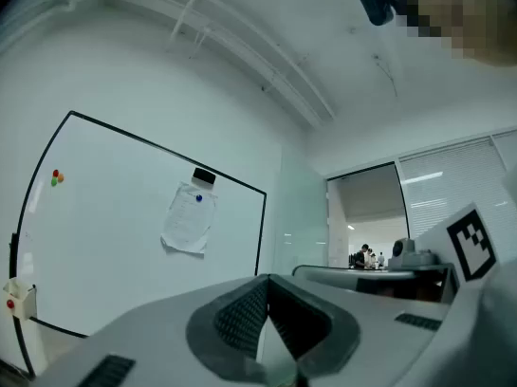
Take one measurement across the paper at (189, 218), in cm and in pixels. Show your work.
Actual size ~ 21.3 cm
Opposite edges: (166, 212), (211, 224)
Size in the image = sqrt((211 - 166)**2 + (224 - 212)**2) = 47 px
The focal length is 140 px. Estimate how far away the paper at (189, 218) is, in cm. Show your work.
Depth = focal length * actual size / size in the image = 140 * 21.3 / 47 = 63.4 cm
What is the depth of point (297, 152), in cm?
209.7
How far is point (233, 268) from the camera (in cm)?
72.8
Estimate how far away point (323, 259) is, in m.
1.573
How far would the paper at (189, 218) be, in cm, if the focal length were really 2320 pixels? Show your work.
Depth = focal length * actual size / size in the image = 2320 * 21.3 / 47 = 1051.4 cm
